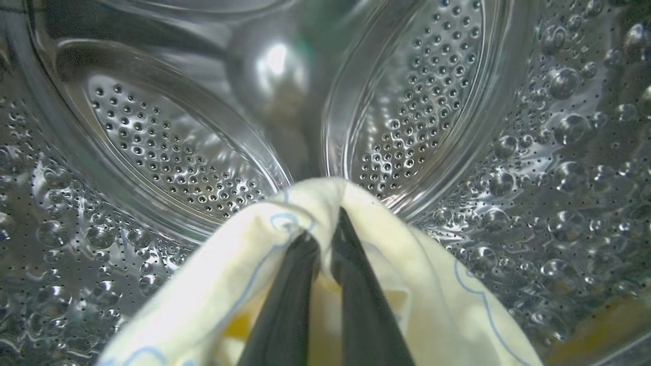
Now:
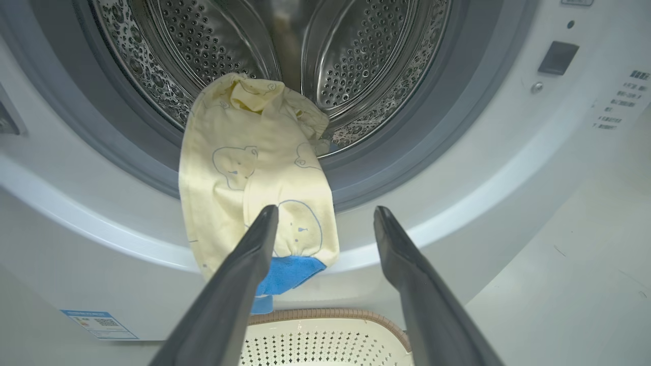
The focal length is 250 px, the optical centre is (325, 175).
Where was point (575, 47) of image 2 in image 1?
out of view
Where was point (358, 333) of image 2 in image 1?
out of view
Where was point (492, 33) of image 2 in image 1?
out of view
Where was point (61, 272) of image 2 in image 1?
out of view
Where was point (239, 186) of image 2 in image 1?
out of view
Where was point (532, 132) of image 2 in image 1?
out of view
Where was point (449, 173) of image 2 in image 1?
out of view
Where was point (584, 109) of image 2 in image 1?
out of view
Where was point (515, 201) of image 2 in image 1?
out of view
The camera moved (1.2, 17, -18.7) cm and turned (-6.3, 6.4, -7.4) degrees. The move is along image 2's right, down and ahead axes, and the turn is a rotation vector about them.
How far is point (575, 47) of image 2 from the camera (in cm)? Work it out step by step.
Match in image 1: out of view, so can't triangulate
Depth by eye ≈ 16.7 cm
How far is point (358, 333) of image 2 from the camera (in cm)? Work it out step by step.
Match in image 1: out of view, so can't triangulate
Depth by eye ≈ 36.8 cm
